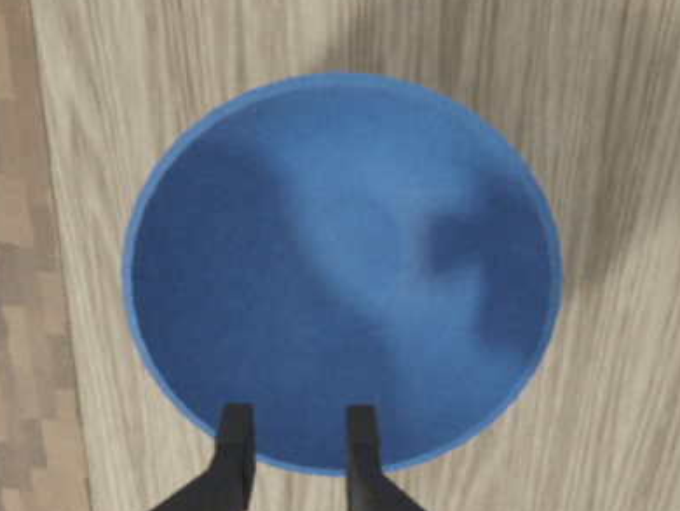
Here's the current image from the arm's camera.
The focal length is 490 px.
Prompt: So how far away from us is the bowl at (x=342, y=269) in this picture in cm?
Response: The bowl at (x=342, y=269) is at a depth of 18 centimetres.

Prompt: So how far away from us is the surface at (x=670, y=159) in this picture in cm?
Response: The surface at (x=670, y=159) is at a depth of 18 centimetres.

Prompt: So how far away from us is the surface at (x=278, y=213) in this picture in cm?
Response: The surface at (x=278, y=213) is at a depth of 18 centimetres.

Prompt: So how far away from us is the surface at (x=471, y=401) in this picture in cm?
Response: The surface at (x=471, y=401) is at a depth of 16 centimetres.

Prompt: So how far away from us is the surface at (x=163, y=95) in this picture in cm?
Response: The surface at (x=163, y=95) is at a depth of 17 centimetres.

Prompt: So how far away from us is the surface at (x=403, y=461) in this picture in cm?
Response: The surface at (x=403, y=461) is at a depth of 16 centimetres.

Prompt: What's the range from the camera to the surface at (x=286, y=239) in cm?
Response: From the lens, the surface at (x=286, y=239) is about 18 centimetres away.

